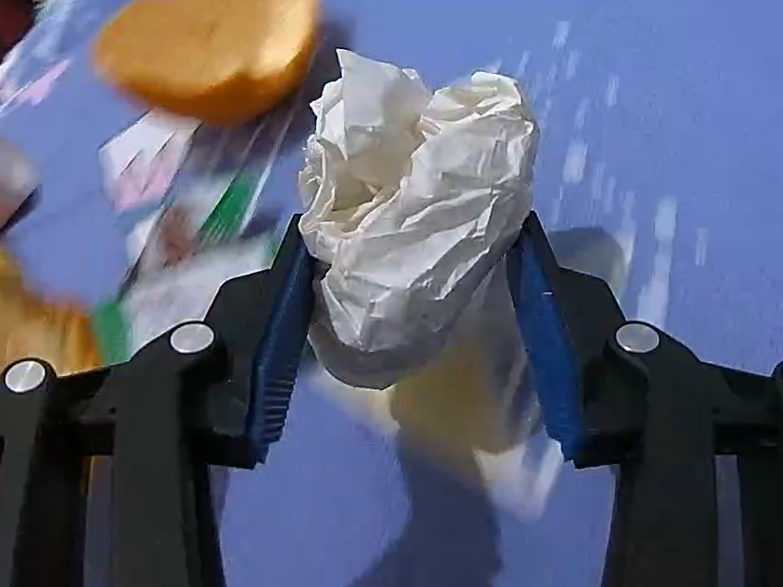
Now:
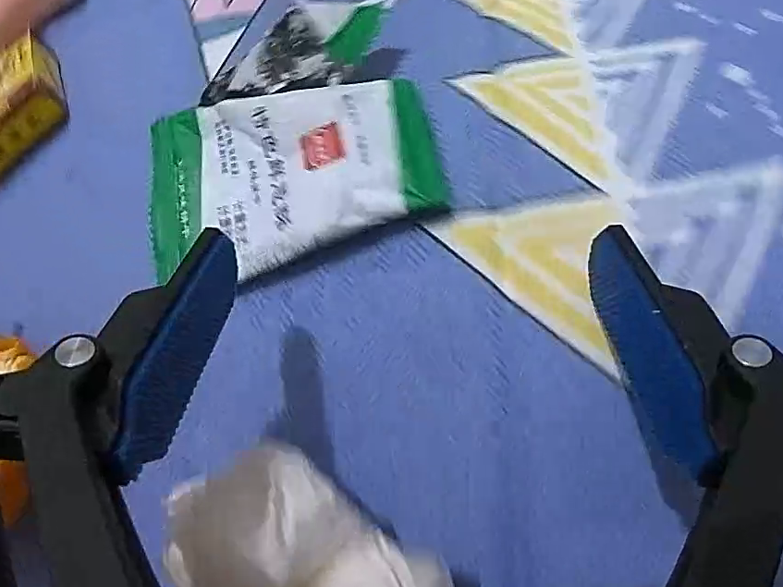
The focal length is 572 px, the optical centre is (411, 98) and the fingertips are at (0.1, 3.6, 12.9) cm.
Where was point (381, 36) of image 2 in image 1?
[257, 200]
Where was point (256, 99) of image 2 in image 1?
[163, 279]
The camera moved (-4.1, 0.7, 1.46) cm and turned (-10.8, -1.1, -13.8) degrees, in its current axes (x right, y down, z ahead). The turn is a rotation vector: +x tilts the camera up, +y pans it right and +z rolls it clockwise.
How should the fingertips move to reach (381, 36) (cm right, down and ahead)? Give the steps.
Match in image 1: (257, 200)
Lens distortion: small
With the camera's turn undone = (257, 200) rotated by (10.8, 1.1, 13.8) degrees = (263, 54)
Shift in x = 263 - 381 = -118 px
Pixels from centre = 263 - 411 = -148 px
Depth = (focal length · move right - pixels from centre · move ahead) / shift = (572 · (-4.1) - (-148) · 1.46) / (-118) = (-2345.2 - (-216.08)) / (-118) = -2129.12 / (-118) = 18.0 cm
Right of the camera = (x - centre x) · depth / focal length = (381 - 411) · 18.0 / 572 = -0.9 cm
Down from the camera = (y - centre y) · depth / focal length = (36 - 98) · 18.0 / 572 = -2.0 cm
From the fingertips = (right, down, depth) - fingertips = (-0.9, -2.0, 18.0) - (0.1, 3.6, 12.9) = (-1.0, -5.6, 5.1) cm
Would closing now pinch that exact spot? no
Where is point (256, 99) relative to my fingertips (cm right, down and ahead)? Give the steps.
Match in image 1: (163, 279)
Lens distortion: too large to triangulate
Depth by eye ≈ 16.7 cm
Right of the camera ≈ -4.7 cm
Down from the camera ≈ 0.0 cm
From the fingertips = (right, down, depth) - fingertips = (-4.7, 0.0, 16.7) - (0.1, 3.6, 12.9) = (-4.8, -3.6, 3.8) cm
Would closing now pinch that exact spot? no
